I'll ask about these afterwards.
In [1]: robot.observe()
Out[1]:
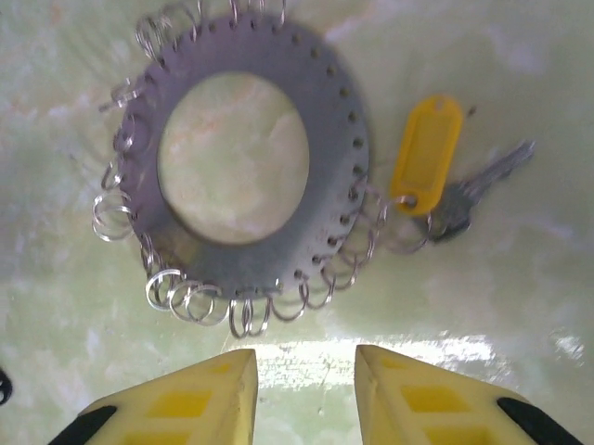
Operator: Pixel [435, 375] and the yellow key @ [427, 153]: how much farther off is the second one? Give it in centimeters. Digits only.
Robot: 7.4
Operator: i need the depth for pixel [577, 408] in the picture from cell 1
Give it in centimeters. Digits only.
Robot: 14.0
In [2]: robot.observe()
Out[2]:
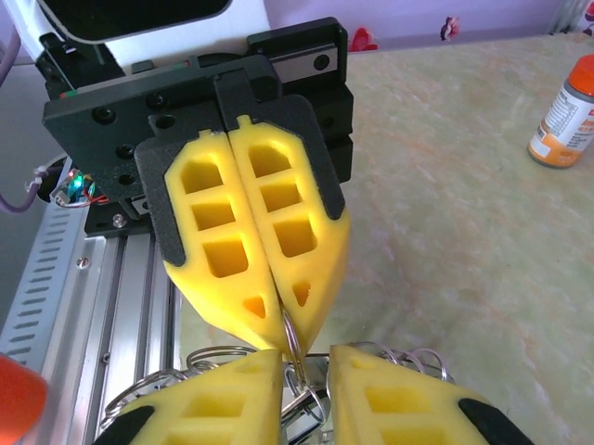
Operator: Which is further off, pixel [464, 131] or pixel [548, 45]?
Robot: pixel [548, 45]
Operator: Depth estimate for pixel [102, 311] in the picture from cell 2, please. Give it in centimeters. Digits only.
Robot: 30.2
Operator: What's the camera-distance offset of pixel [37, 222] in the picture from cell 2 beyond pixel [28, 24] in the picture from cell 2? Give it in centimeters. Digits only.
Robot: 9.7
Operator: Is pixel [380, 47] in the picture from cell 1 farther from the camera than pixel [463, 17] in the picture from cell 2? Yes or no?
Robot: No.
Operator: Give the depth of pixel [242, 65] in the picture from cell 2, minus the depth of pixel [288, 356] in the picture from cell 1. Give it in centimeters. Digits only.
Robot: -6.4
